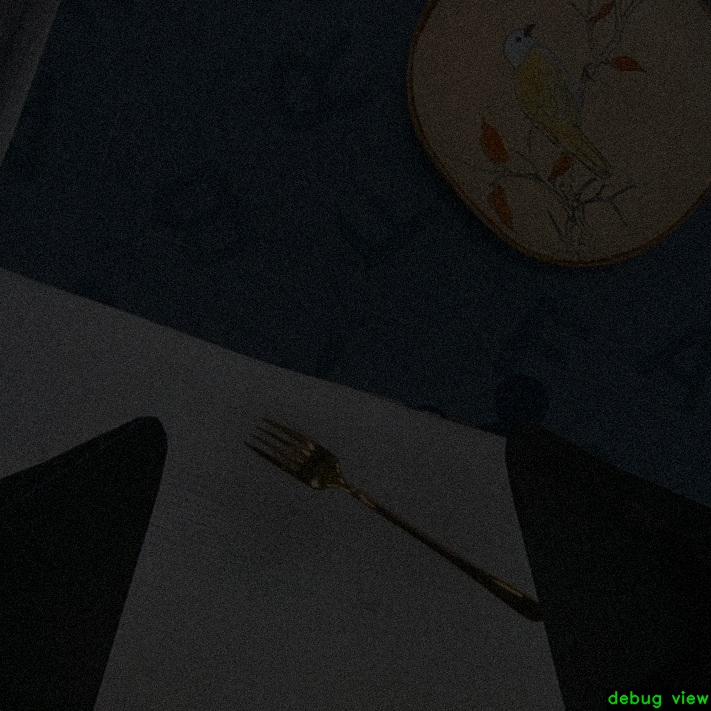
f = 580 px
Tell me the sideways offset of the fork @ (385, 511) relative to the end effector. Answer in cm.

2.2 to the right

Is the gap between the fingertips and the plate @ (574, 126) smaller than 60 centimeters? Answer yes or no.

yes

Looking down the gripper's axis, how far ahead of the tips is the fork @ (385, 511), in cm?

6.8

